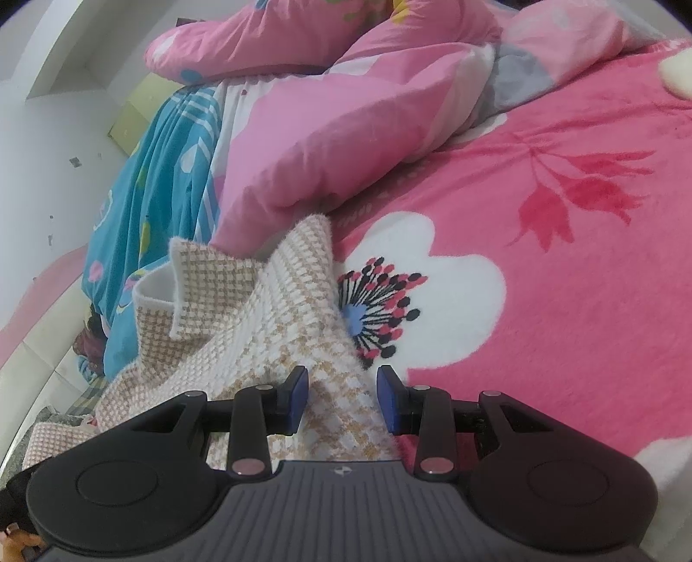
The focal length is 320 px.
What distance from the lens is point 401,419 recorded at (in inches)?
3.66

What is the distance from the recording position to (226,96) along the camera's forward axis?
46.8cm

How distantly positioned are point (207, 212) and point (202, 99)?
27.7cm

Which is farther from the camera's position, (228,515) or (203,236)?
(203,236)

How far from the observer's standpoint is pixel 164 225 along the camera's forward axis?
0.521m

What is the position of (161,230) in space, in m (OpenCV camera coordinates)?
(-0.344, -0.128, 0.522)

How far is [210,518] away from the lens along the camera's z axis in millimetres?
43

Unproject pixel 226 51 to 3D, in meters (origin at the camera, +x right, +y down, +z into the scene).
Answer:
(-0.221, -0.454, 0.435)

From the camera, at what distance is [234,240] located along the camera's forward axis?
33.0cm

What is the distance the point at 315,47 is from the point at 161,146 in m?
0.346

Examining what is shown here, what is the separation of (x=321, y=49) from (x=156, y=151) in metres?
0.367

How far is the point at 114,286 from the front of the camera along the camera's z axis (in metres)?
0.579

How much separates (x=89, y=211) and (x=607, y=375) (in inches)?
73.27

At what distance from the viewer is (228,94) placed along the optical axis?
0.467 metres

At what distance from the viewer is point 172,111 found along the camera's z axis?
513 millimetres

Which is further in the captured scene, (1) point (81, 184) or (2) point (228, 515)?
(1) point (81, 184)

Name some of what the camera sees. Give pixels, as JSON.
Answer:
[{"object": "jacket", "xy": [277, 329]}, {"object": "pink duvet", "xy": [346, 130]}, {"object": "pink floral blanket", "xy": [541, 281]}]

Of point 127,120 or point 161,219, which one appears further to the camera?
point 127,120
